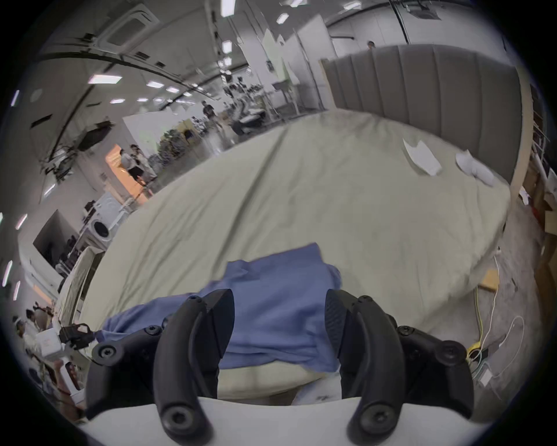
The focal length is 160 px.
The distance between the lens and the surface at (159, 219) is 64.6cm.
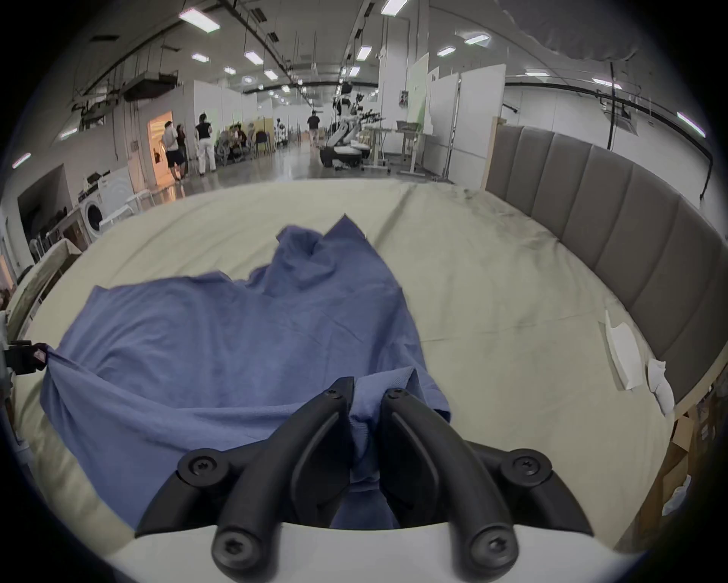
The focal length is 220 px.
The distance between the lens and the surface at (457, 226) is 45.0cm.
